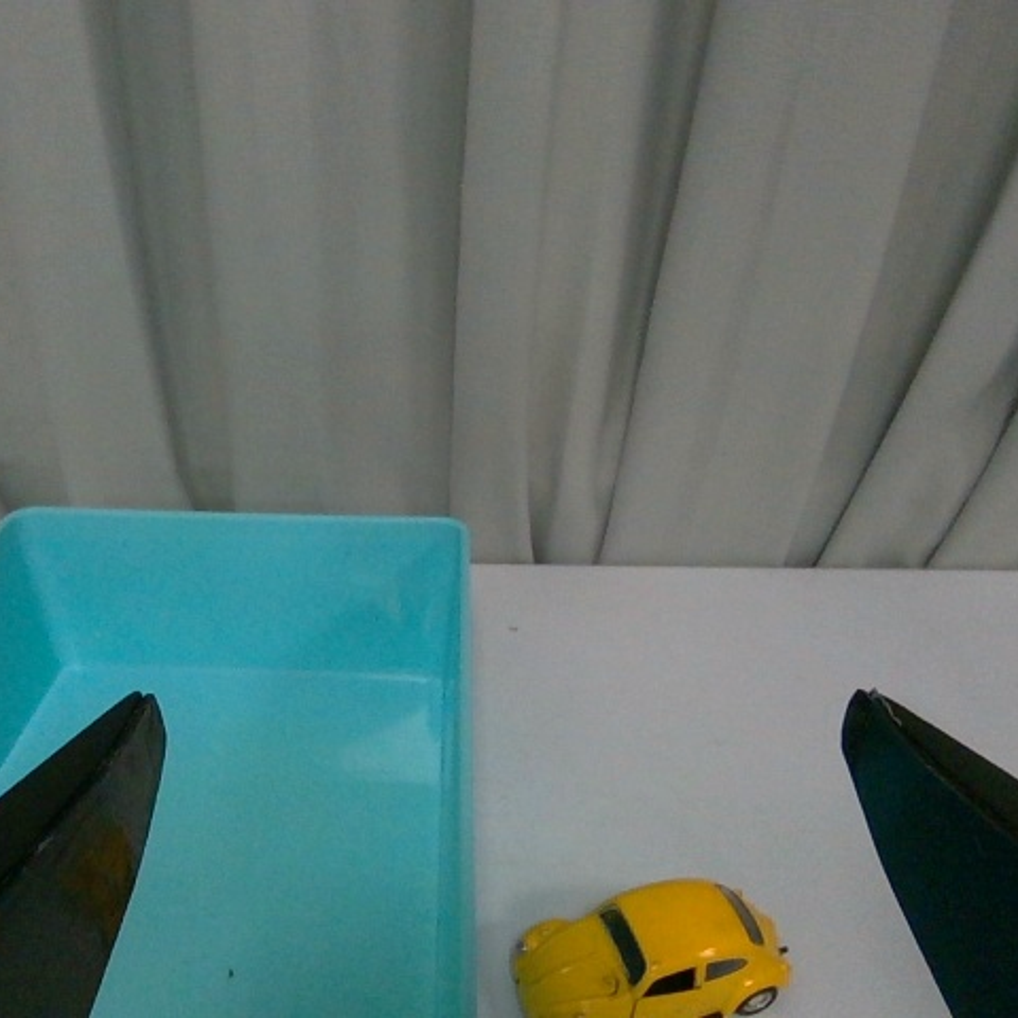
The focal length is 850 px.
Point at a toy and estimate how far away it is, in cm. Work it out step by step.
Location: (677, 949)
Edges: (516, 948), (781, 948)
Apparent size = 781 - 516 = 265 px
True size ≈ 9.9 cm
Depth = focal length * true size / apparent size = 850 * 9.9 / 265 = 31.8 cm
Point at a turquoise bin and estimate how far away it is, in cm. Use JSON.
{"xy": [295, 864], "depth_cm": 37.6}
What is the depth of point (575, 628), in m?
0.53
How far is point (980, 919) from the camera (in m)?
0.08
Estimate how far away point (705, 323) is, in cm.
47.4
